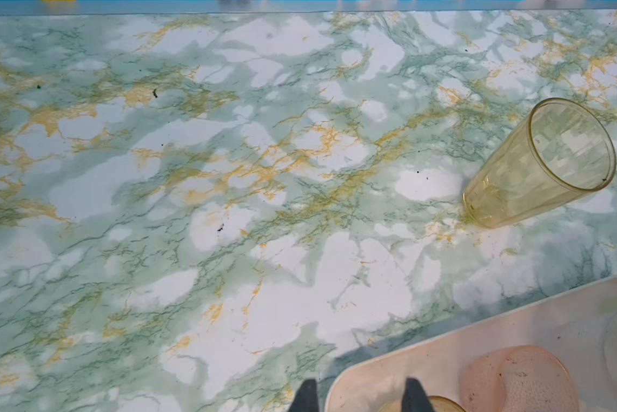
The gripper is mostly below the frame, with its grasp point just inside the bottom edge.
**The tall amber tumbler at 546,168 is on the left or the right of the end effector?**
right

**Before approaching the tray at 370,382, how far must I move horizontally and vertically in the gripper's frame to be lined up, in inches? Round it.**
right 1, down 8

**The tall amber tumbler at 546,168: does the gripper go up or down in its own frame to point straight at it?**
down

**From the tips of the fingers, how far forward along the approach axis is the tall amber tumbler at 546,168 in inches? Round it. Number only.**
8

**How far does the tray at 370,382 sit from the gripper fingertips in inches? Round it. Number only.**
10

